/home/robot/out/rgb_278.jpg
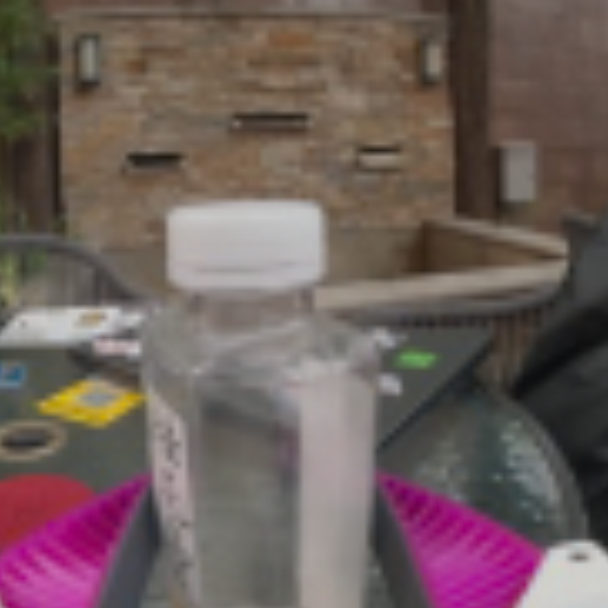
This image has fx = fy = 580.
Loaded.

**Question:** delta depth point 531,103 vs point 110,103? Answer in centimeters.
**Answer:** approx. 110 centimetres

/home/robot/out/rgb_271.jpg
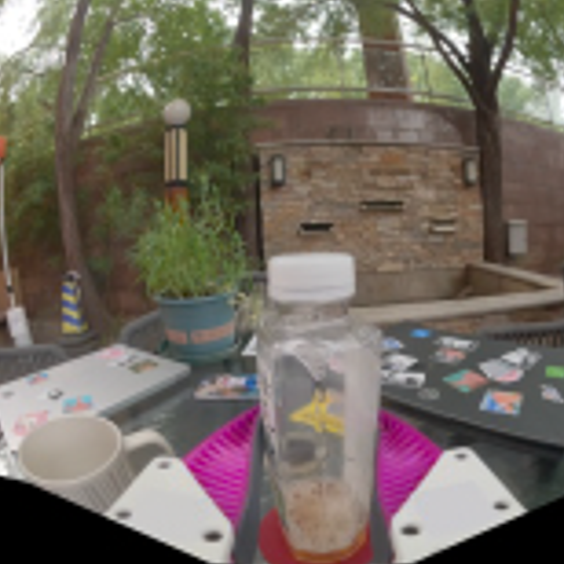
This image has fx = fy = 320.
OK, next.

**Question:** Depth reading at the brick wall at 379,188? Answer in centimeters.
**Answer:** approx. 312 centimetres

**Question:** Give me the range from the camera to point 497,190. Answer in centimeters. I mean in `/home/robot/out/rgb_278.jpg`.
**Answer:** approx. 415 centimetres

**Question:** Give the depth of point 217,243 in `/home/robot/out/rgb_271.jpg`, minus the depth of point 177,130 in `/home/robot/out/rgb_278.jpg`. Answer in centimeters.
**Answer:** -267 centimetres

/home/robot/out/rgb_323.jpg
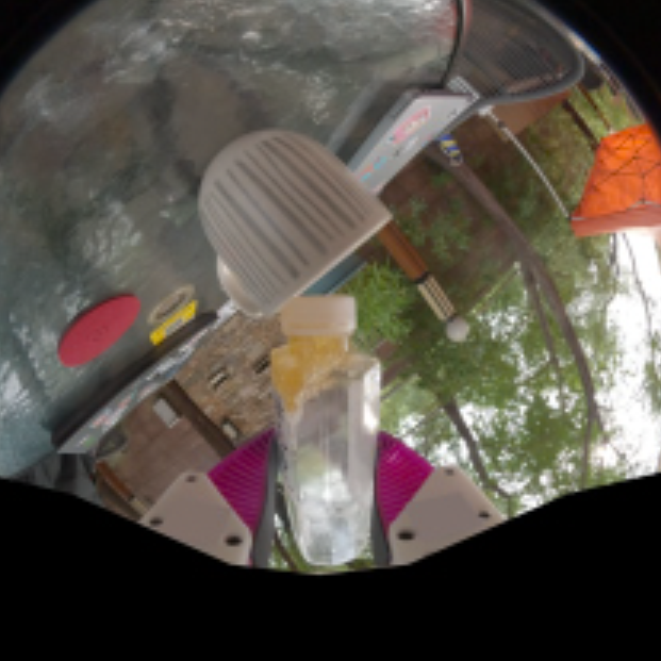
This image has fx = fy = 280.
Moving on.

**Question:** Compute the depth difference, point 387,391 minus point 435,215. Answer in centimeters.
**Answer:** approx. 54 centimetres

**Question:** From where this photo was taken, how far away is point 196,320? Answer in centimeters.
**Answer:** approx. 42 centimetres

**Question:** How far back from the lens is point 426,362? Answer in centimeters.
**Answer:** approx. 303 centimetres

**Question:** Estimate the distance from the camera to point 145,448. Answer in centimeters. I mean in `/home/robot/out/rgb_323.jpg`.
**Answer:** approx. 384 centimetres

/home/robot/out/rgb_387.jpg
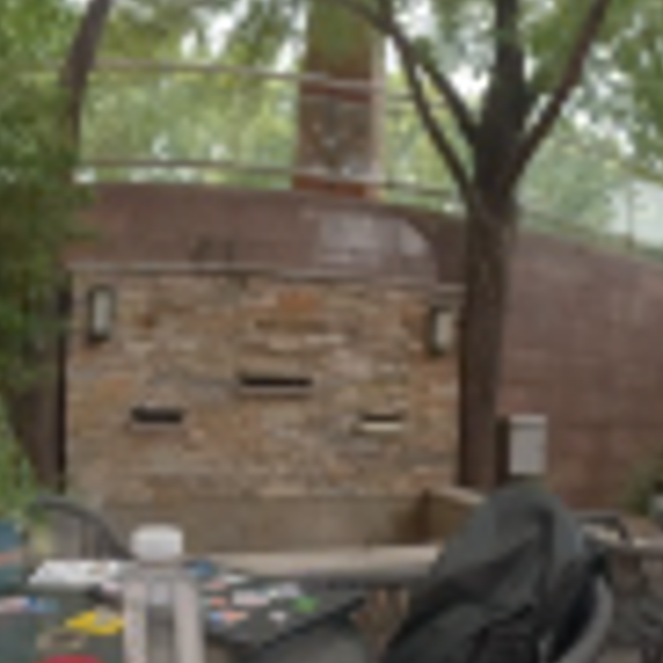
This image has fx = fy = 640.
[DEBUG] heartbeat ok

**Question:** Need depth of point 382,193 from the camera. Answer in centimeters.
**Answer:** approx. 444 centimetres

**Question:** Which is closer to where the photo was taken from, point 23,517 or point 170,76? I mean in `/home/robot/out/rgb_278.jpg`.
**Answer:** point 23,517

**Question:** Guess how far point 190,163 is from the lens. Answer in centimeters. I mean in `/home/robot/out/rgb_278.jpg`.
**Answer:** approx. 326 centimetres

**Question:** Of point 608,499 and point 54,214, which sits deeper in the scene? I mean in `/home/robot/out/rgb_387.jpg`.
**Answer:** point 608,499

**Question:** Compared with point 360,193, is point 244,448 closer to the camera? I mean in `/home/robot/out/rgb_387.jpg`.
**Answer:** yes

